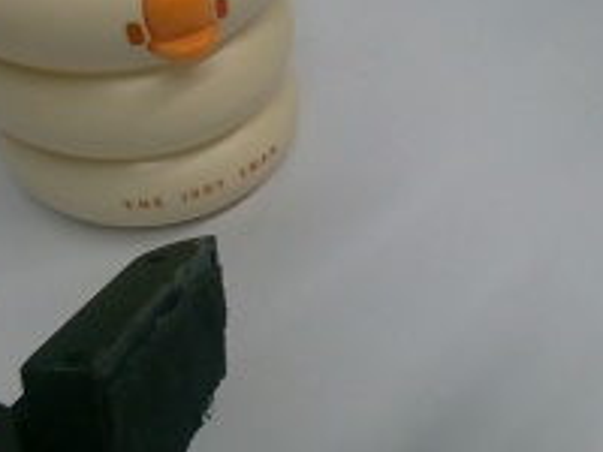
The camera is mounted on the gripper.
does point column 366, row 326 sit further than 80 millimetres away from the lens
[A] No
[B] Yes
[B]

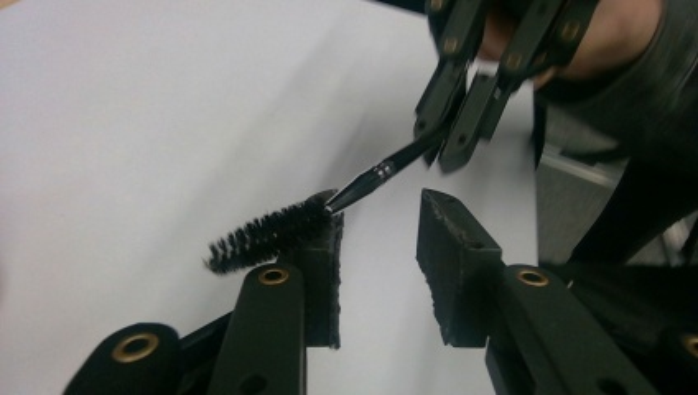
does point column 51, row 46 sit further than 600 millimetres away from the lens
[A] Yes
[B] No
[B]

